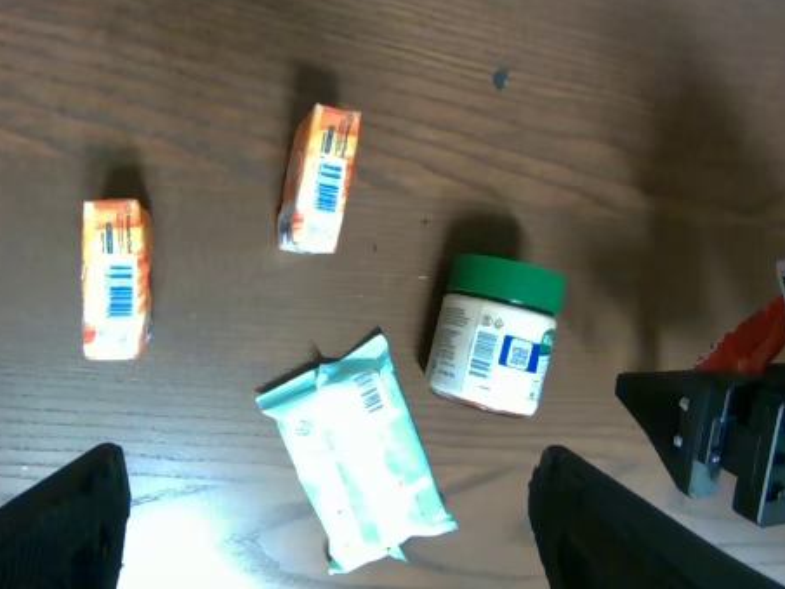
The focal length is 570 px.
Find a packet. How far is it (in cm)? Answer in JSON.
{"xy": [339, 412], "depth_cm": 32.7}
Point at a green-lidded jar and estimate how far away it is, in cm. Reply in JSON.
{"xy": [504, 294], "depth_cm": 31.0}
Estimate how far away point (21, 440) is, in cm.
29.8
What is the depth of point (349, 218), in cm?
34.8
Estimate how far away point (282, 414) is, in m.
0.321
